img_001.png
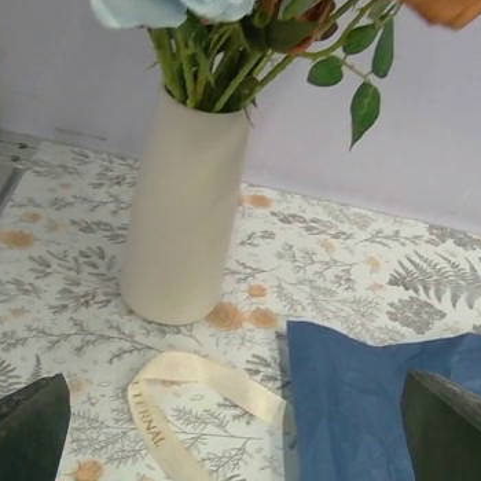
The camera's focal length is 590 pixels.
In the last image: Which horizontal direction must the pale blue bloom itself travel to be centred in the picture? right
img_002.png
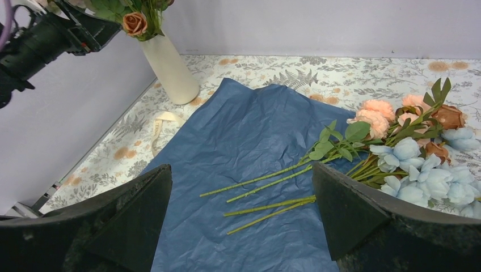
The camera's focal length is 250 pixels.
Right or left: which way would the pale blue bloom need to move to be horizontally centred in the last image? left
